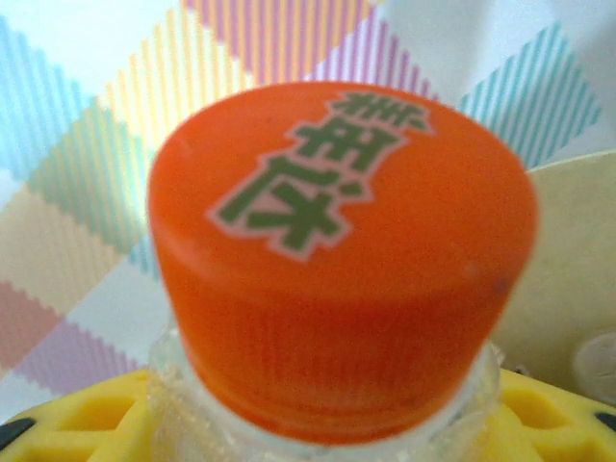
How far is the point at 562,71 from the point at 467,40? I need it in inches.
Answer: 3.0 in
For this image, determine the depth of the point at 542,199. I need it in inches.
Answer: 9.4 in
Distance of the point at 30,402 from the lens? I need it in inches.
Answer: 14.6 in
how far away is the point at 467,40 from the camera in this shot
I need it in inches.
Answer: 10.1 in
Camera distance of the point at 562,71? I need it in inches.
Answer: 10.6 in
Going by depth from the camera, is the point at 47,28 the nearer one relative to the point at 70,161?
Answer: Yes
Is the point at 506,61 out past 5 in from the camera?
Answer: Yes
